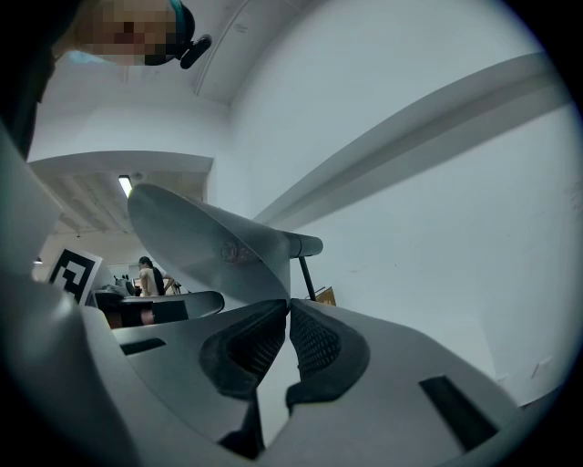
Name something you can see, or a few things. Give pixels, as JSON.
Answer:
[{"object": "shade", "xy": [209, 246]}]

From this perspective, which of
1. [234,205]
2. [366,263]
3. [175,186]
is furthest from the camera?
[175,186]

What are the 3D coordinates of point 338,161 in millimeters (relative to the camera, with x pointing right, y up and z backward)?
(190, 276, -492)

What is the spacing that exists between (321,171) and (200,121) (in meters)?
1.385

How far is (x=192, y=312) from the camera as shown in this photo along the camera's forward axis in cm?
10.0

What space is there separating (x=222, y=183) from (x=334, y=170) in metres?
0.796

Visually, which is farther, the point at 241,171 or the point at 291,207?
the point at 241,171

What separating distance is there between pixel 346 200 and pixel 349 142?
25.3cm

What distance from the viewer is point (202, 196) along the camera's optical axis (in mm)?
2657

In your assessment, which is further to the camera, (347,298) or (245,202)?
(245,202)

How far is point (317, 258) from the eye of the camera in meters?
0.718

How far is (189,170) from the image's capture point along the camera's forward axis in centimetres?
103.9

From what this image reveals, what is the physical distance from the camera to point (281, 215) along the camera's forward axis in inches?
36.22

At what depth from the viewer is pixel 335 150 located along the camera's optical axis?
42.9cm

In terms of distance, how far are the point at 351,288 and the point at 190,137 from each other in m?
1.620

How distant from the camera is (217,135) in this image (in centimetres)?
108.4

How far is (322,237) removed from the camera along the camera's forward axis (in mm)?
691

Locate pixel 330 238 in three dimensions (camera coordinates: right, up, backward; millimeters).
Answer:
(195, -32, -655)
